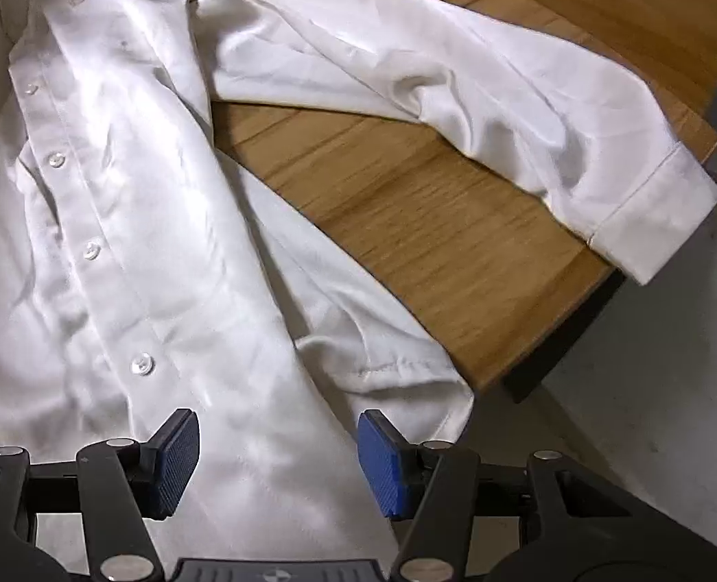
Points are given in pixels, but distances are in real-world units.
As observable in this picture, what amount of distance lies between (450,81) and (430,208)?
0.077 m

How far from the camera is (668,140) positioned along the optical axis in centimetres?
21.3

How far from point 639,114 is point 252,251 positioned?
21.7cm

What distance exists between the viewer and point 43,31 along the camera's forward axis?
316 millimetres

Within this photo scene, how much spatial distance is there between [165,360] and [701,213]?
258 millimetres

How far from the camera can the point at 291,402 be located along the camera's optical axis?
0.200 metres

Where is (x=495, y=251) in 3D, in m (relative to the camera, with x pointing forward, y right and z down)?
(0.232, 0.065, -0.019)

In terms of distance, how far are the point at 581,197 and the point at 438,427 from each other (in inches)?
4.95

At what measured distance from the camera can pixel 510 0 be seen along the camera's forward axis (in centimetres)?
31.1

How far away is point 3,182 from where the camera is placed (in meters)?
0.293

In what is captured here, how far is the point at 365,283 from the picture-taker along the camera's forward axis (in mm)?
226

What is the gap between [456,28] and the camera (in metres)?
0.277

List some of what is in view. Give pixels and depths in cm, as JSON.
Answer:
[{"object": "white shirt", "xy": [101, 221], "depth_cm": 25.3}, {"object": "wooden table", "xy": [429, 195], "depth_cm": 24.7}]

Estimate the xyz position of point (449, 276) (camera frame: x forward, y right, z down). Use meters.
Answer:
(0.230, 0.042, -0.007)

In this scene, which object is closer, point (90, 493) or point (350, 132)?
point (90, 493)

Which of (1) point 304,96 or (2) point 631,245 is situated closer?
(2) point 631,245

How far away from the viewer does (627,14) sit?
0.883ft

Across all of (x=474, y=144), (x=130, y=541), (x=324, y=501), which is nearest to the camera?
(x=130, y=541)
